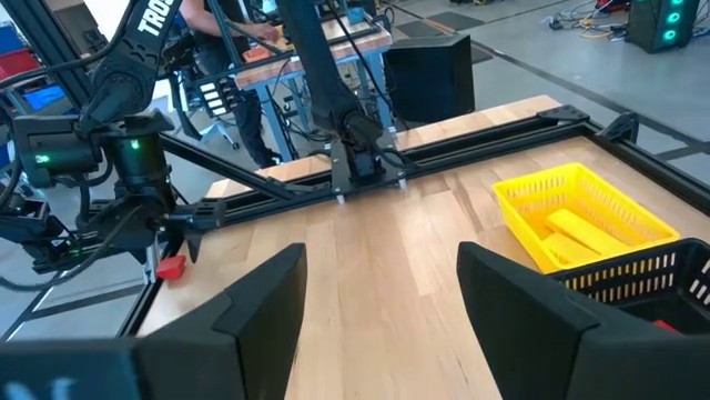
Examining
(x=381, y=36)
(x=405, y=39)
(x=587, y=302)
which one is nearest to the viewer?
(x=587, y=302)

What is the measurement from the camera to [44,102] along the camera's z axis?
3.174 m

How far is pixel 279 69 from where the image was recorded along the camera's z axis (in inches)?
68.00

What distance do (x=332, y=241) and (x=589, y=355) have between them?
0.477m

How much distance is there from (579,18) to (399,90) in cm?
262.3

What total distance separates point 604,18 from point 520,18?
1.096 m

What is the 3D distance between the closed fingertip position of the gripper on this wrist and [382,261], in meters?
0.367

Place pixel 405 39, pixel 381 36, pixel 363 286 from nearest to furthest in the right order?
pixel 363 286 → pixel 381 36 → pixel 405 39

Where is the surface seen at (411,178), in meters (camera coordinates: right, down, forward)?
(0.098, -0.032, 0.611)

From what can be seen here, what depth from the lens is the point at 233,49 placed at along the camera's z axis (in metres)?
1.781

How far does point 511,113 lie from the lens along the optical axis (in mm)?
698

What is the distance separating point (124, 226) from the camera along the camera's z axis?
44.2cm

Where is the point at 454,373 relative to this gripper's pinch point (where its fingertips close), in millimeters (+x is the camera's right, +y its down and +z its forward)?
(82, 144, 218)

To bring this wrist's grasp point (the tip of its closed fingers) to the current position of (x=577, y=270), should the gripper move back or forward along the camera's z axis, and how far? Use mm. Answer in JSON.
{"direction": "forward", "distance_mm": 212}

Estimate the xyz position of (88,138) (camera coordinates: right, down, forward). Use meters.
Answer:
(-0.299, -0.066, 0.398)

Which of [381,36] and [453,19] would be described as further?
[453,19]

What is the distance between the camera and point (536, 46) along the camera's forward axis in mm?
3509

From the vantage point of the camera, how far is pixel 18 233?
0.602 metres

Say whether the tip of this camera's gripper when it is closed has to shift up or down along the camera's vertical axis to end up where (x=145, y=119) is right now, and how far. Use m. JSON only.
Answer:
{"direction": "up", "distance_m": 0.113}

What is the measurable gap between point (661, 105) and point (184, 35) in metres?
2.713

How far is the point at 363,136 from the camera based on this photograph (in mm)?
558

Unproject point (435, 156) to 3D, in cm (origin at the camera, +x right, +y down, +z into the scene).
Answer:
(14.3, -7.1, 62.5)

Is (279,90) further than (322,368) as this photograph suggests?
Yes

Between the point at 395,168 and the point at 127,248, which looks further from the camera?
the point at 395,168

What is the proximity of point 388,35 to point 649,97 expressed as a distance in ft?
5.821

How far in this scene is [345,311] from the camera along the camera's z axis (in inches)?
16.37

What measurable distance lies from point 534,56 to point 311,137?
2420 mm
